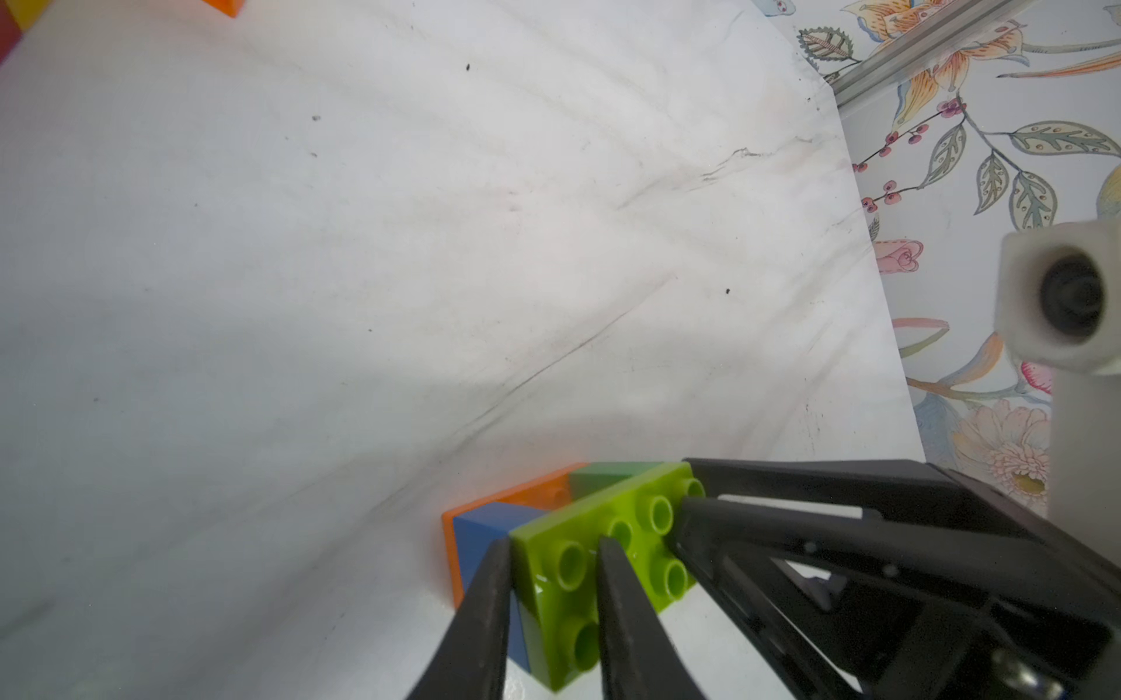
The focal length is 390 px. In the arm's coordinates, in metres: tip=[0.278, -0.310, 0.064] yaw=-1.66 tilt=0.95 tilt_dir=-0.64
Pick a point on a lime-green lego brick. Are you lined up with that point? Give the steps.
Lime-green lego brick: pixel (628, 511)
Spot straight below the gripper: (555, 563)
Gap right in the picture ~ 0.020 m
Gap up in the picture ~ 0.010 m
Picture right, in the arm's axes = (cos(yaw), sin(yaw)) = (cos(-1.66), sin(-1.66)) = (-0.089, -0.996)
Picture up, in the arm's axes = (-sin(yaw), cos(yaw)) = (0.996, -0.089)
Move = gap right * picture right + gap up * picture up = 0.020 * (-0.089, -0.996) + 0.010 * (0.996, -0.089) = (0.008, -0.021) m
Goal = tip + move = (0.278, -0.310) + (0.008, -0.021) = (0.286, -0.331) m
Length of the move = sqrt(0.008**2 + (-0.021)**2) = 0.022 m
Lined up (within 0.02 m)? 0.022 >= 0.02, so no
